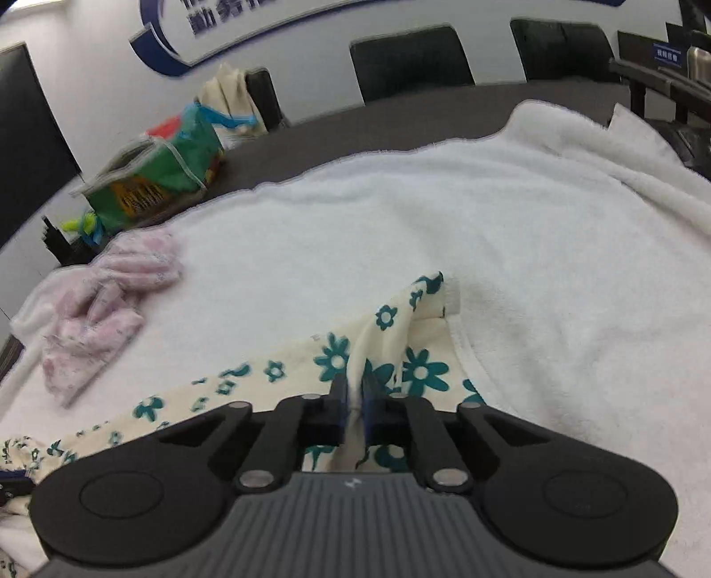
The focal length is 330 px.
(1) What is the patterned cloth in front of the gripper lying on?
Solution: A table covered with white cloth
(2) Is the spot at pixel (145, 174) nearer than 20 centimeters to the camera or not? Return a boolean.
Solution: false
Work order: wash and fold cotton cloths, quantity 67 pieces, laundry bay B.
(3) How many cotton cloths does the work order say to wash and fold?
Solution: 67 pieces
(4) Depth estimate for the spot at pixel (422, 223), please. I need it in centimetres.
Solution: 26.8 centimeters
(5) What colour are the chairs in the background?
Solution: The chairs are black.
(6) Need depth of the spot at (445, 231) from the camera. I need it in centimetres.
Solution: 25.1 centimeters
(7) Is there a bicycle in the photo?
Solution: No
